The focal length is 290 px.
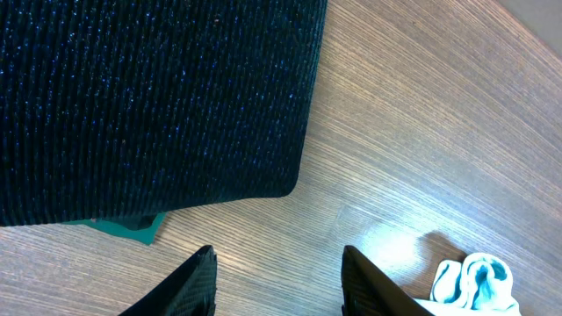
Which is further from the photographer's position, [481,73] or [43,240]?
[481,73]

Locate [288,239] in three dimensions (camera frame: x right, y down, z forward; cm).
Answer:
(0.7, 7.6, 26.9)

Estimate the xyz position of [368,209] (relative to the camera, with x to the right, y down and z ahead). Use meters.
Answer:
(0.089, 0.052, 0.291)

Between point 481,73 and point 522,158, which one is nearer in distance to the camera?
point 481,73

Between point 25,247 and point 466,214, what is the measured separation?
0.42m

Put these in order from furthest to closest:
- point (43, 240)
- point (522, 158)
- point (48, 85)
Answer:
1. point (522, 158)
2. point (43, 240)
3. point (48, 85)

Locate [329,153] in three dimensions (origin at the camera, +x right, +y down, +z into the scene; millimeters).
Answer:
(47, -5, 276)

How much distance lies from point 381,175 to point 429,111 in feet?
0.29

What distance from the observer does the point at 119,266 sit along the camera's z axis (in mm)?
232

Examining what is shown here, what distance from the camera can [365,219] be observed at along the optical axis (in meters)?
0.29

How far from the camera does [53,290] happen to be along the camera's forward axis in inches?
8.68

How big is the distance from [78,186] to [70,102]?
0.108 ft

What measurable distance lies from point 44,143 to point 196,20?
6.8 centimetres

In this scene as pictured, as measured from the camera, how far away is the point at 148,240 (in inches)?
8.92

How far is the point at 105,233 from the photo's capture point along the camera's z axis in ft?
0.75

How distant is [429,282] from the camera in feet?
1.04

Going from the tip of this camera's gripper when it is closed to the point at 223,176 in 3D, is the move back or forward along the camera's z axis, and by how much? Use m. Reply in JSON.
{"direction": "forward", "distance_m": 0.034}

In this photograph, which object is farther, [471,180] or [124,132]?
[471,180]

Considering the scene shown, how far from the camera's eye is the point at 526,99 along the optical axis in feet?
1.11

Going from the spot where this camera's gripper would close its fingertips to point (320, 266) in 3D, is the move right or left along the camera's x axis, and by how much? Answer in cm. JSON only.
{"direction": "right", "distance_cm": 3.9}

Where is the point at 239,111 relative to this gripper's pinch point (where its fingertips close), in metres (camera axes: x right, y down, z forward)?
(-0.017, -0.053, 0.024)

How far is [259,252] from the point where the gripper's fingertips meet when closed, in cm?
17.7

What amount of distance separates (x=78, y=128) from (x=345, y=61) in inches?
9.34

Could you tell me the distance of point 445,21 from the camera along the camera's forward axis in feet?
1.00

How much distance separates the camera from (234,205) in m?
0.26

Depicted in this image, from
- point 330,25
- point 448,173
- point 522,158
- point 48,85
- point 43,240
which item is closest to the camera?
point 48,85
